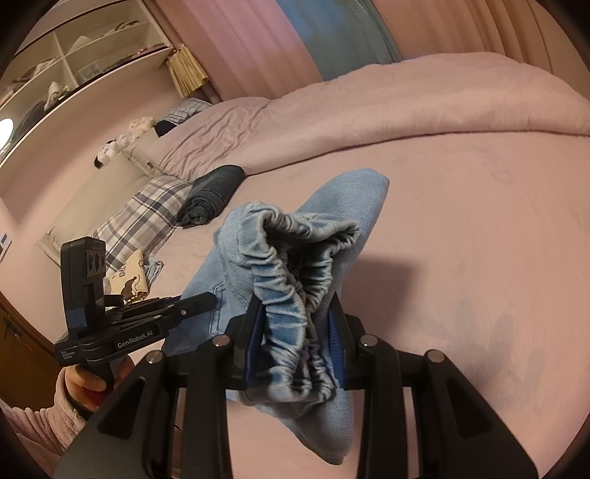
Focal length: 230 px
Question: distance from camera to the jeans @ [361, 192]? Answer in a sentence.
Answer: It's about 0.132 meters away.

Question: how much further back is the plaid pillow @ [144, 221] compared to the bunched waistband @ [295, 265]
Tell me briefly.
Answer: By about 0.585 meters.

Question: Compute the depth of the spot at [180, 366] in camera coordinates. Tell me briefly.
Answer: Around 0.065 meters.

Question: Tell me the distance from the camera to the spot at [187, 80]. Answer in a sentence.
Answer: The depth is 1.180 meters.

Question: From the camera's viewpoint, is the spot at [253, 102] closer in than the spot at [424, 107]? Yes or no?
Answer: no

